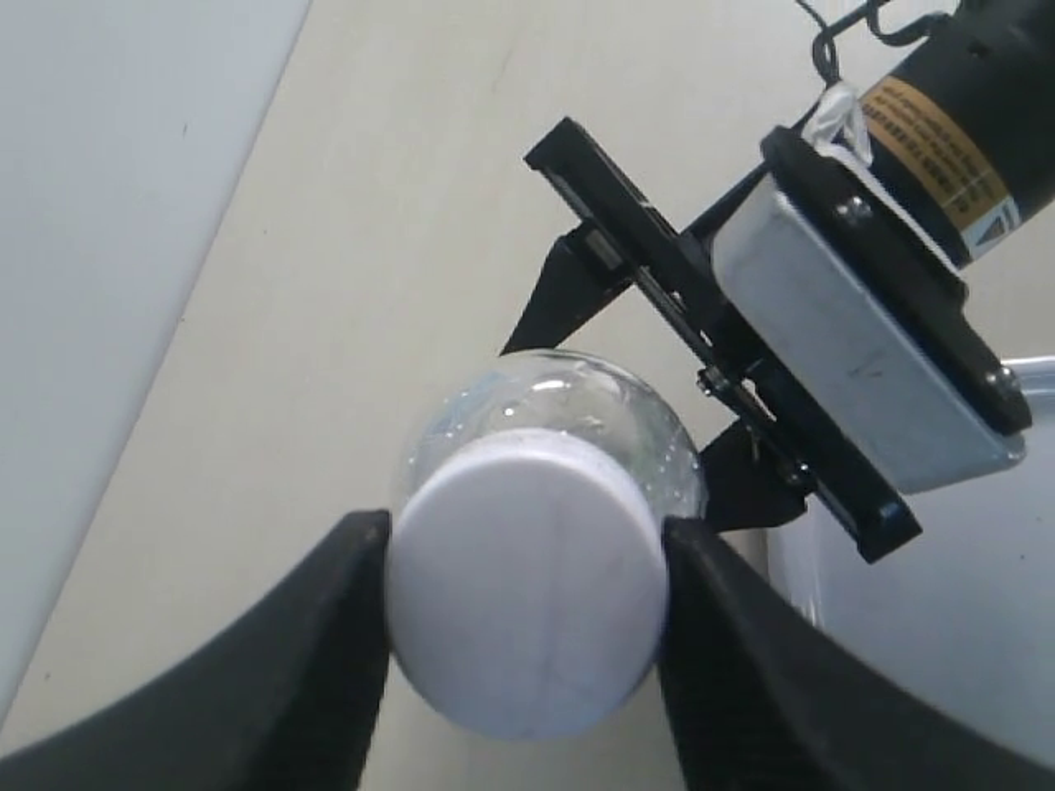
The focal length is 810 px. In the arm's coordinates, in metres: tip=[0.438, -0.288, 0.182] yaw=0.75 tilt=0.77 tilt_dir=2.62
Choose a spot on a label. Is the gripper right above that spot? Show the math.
Label: pixel (910, 124)
Spot straight below the gripper: (678, 636)
Offset right in the image ~ 0.080 m
Offset up in the image ~ 0.120 m
Image right, in the arm's axes = (cos(yaw), sin(yaw)) = (cos(0.75), sin(0.75)) = (0.732, 0.682)
Image up, in the arm's axes = (-sin(yaw), cos(yaw)) = (-0.682, 0.732)
Move = offset right * image right + offset up * image up = 0.080 * (0.732, 0.682) + 0.120 * (-0.682, 0.732) = (-0.023, 0.142) m
New position = tip + move = (0.438, -0.288) + (-0.023, 0.142) = (0.415, -0.146) m
Length of the move = sqrt((-0.023)**2 + 0.142**2) = 0.144 m
Lined up (within 0.02 m)? 0.144 >= 0.02, so no
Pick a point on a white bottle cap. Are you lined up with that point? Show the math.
White bottle cap: pixel (525, 585)
Spot straight below the gripper: (678, 636)
Offset right in the image ~ 0.005 m (as if seen from straight overhead; perspective puts the point's pixel left of the landing spot)
Offset up in the image ~ -0.003 m
Image right, in the arm's axes = (cos(yaw), sin(yaw)) = (cos(0.75), sin(0.75)) = (0.732, 0.682)
Image up, in the arm's axes = (-sin(yaw), cos(yaw)) = (-0.682, 0.732)
Move = offset right * image right + offset up * image up = 0.005 * (0.732, 0.682) + (-0.003) * (-0.682, 0.732) = (0.006, 0.001) m
New position = tip + move = (0.438, -0.288) + (0.006, 0.001) = (0.444, -0.287) m
Length of the move = sqrt(0.006**2 + 0.001**2) = 0.006 m
Lined up (within 0.02 m)? 0.006 < 0.02, so yes
